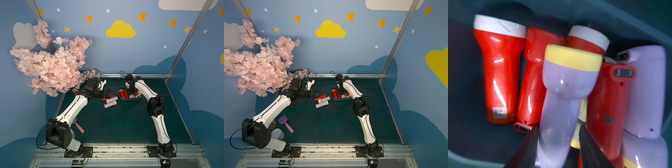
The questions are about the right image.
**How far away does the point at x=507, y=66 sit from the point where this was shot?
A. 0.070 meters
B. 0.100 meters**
B

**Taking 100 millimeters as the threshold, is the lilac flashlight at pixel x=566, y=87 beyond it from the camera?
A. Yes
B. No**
B

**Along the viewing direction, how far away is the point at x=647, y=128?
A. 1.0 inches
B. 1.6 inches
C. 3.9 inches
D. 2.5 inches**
C

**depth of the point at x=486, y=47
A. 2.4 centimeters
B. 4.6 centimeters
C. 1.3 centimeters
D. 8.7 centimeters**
D

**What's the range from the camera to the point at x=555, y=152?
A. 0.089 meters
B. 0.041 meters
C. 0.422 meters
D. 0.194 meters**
A

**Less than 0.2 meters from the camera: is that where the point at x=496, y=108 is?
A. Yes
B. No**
A

